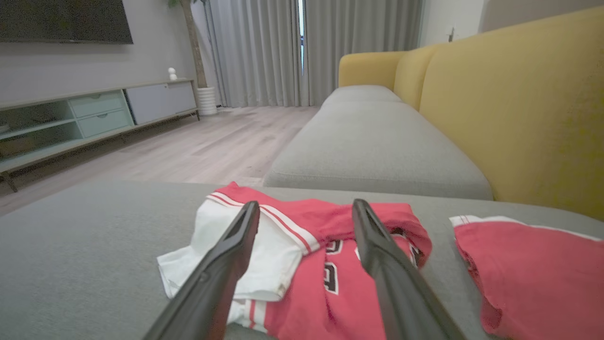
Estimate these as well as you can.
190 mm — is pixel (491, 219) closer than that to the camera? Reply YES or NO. NO.
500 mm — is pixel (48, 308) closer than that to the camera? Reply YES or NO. YES.
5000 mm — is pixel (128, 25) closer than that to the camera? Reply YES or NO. YES.
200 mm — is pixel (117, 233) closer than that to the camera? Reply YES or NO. NO.
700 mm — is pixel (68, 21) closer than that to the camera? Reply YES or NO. NO.
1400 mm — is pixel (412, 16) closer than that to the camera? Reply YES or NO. NO.
